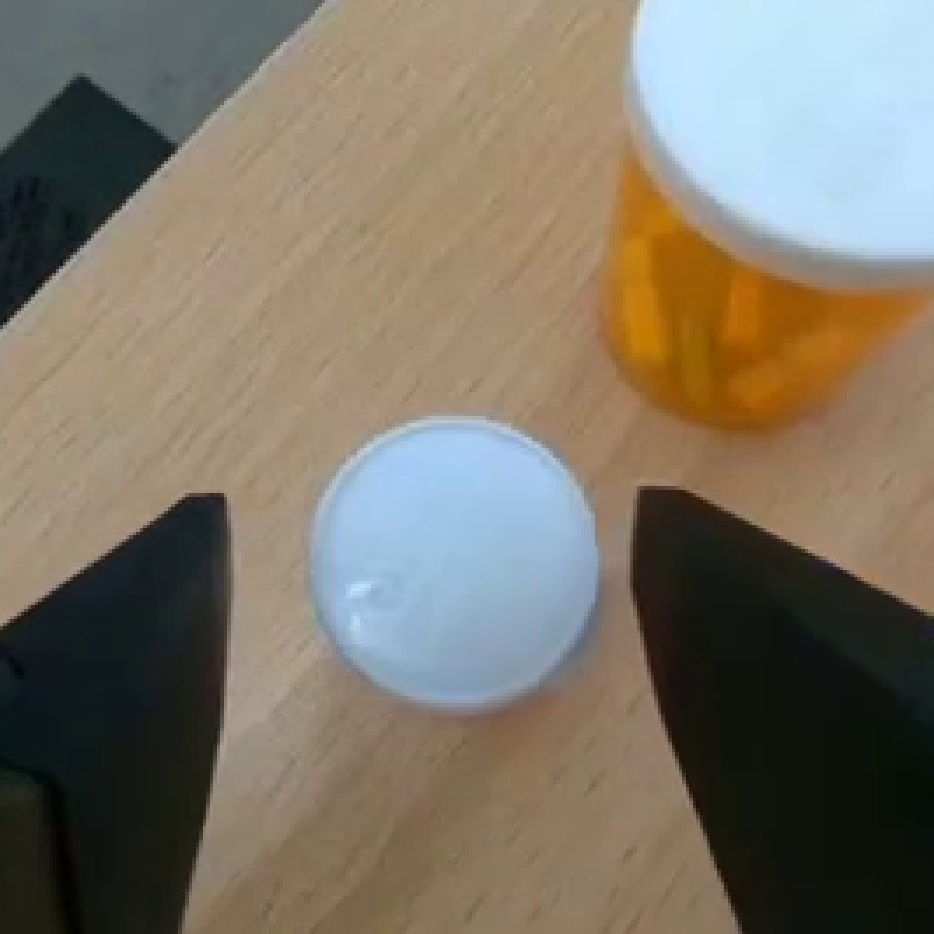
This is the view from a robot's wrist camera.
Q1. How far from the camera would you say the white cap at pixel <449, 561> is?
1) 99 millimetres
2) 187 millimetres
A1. 1

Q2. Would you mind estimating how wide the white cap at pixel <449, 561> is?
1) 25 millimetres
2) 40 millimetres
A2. 1

